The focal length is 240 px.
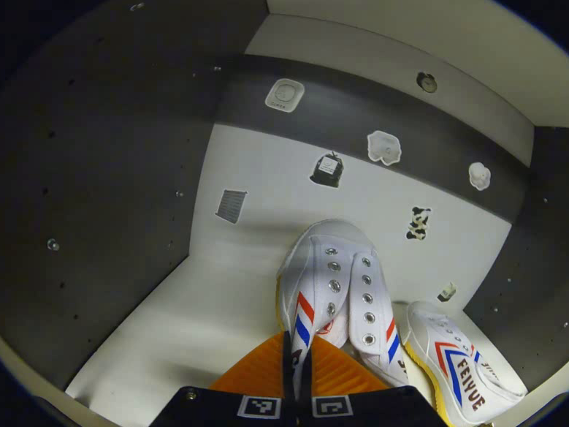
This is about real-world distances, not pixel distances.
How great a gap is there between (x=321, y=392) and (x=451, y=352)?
0.17m

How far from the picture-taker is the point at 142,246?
17.6 centimetres

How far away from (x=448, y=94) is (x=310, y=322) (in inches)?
12.09

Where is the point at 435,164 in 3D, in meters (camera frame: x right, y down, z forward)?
(0.179, -0.071, 0.231)

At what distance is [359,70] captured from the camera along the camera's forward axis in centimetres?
20.0

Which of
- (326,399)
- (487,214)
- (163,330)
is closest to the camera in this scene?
(326,399)

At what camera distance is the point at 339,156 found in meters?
0.24

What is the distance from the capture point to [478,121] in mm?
198

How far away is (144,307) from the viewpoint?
183 millimetres

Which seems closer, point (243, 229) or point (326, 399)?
point (326, 399)

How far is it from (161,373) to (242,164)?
0.24 m

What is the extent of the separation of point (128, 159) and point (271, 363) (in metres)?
0.16

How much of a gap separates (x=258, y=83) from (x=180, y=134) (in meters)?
0.11

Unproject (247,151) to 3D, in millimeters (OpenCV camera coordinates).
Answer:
(-40, -75, 240)

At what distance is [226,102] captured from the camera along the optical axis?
0.23 metres

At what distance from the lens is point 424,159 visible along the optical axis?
0.23 m

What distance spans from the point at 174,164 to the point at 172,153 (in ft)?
0.04

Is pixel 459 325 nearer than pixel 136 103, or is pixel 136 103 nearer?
pixel 136 103

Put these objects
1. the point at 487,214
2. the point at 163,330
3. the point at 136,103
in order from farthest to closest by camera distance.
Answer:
the point at 487,214 > the point at 163,330 > the point at 136,103

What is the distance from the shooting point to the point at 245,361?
0.297ft

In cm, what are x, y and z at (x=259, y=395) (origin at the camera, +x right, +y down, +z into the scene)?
(-1.1, 8.0, 6.4)

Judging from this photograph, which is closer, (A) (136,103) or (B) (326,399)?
(B) (326,399)

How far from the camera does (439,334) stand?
0.17 metres
